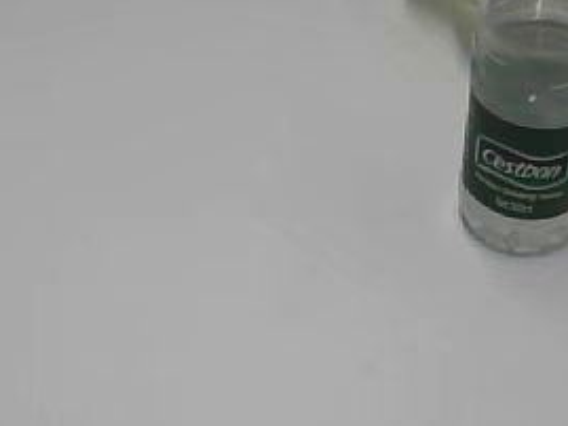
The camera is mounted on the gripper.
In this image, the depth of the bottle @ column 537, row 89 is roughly 40.5 centimeters.
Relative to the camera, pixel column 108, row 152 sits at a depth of 52.9 centimeters.
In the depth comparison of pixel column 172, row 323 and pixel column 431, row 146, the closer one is pixel column 172, row 323.
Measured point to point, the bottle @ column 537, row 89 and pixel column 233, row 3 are 26.0 centimeters apart.
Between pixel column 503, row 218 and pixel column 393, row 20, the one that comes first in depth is pixel column 503, row 218.
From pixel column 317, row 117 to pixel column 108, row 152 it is 10.7 centimeters.
